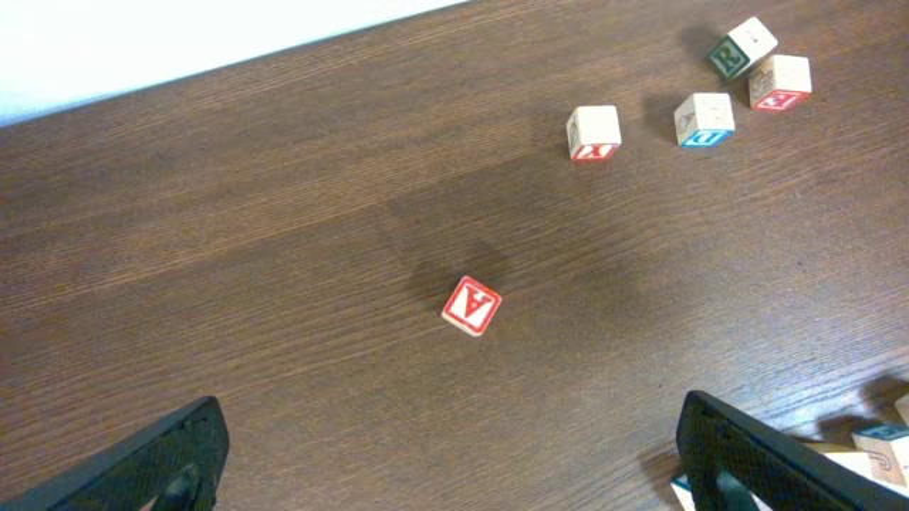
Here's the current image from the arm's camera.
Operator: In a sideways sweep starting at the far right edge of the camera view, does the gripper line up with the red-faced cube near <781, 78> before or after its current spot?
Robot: before
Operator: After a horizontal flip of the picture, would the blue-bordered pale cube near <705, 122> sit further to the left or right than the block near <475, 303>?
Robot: left
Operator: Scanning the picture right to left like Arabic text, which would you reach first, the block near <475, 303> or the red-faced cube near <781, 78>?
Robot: the red-faced cube
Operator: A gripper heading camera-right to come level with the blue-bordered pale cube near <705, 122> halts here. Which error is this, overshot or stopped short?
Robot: stopped short
